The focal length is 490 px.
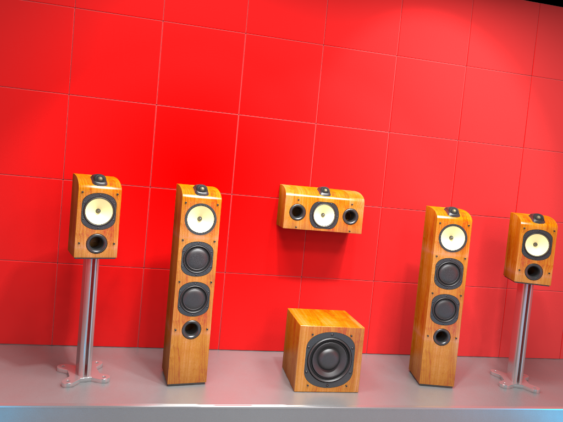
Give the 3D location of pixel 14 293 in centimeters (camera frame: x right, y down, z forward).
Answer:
(-157, 49, 287)

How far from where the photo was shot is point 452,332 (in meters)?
2.81

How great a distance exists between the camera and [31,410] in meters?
2.18

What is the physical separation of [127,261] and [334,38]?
1.91 meters

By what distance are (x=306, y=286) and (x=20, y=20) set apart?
2.32 metres

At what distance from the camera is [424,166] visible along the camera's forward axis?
10.8 ft

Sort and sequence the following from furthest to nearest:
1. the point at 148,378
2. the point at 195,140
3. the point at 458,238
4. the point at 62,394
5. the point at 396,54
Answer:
the point at 396,54 > the point at 195,140 > the point at 458,238 > the point at 148,378 > the point at 62,394

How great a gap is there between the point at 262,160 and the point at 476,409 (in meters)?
1.87

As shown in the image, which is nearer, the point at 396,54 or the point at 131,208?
the point at 131,208

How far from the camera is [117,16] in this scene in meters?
2.87

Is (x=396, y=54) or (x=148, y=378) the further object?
(x=396, y=54)

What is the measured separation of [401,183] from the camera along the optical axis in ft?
10.7

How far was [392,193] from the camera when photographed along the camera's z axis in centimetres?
326

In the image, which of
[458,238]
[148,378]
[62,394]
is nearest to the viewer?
[62,394]

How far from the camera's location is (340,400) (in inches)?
99.9

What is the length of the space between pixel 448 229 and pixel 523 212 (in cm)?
101

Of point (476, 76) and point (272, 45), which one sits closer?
point (272, 45)

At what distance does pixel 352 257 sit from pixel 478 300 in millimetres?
991

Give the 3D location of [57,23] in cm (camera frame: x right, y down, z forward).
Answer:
(-129, -108, 282)

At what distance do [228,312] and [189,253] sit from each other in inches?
30.3

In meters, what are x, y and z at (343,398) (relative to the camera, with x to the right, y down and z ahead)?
(0.32, 0.99, 2.56)

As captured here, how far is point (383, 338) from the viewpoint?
10.9 feet

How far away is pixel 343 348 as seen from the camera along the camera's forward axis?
2618 mm
